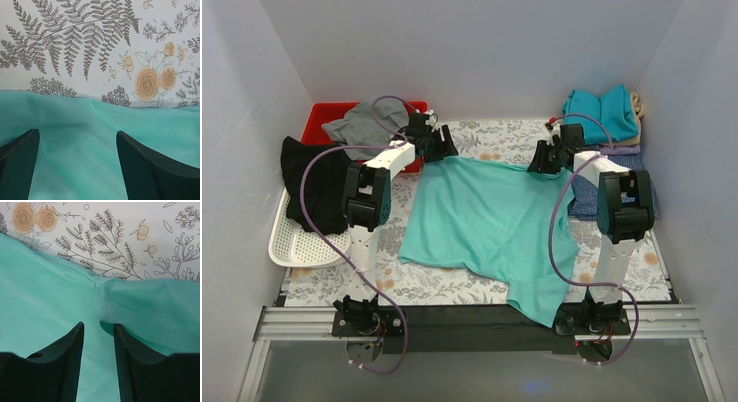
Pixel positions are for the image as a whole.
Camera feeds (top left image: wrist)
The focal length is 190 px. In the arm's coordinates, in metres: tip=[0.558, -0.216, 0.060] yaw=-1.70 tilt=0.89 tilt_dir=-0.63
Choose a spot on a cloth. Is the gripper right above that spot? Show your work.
Cloth: pixel (72, 114)
Spot straight below the gripper: (62, 127)
Gap right in the image ~ 0.008 m
Gap up in the image ~ 0.012 m
Image right, in the arm's axes = (cos(yaw), sin(yaw)) = (cos(-1.70), sin(-1.70)) = (-0.129, -0.992)
Image up, in the arm's axes = (-sin(yaw), cos(yaw)) = (0.992, -0.129)
Move = gap right * image right + gap up * image up = 0.008 * (-0.129, -0.992) + 0.012 * (0.992, -0.129) = (0.011, -0.009) m
Goal = tip + move = (0.558, -0.216) + (0.011, -0.009) = (0.569, -0.225) m
Distance to move = sqrt(0.011**2 + (-0.009)**2) = 0.014 m
Lined up (within 0.02 m)? 0.014 < 0.02, so yes
